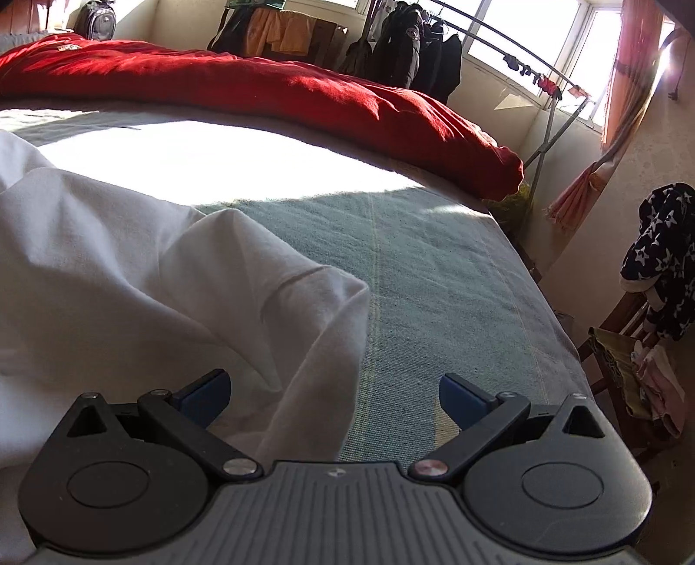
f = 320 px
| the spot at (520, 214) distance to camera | 192.5 cm. |
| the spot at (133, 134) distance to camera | 39.0 cm. |
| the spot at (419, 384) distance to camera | 22.8 cm. |
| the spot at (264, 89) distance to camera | 55.2 cm. |
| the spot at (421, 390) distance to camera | 22.4 cm. |
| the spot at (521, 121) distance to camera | 200.5 cm. |
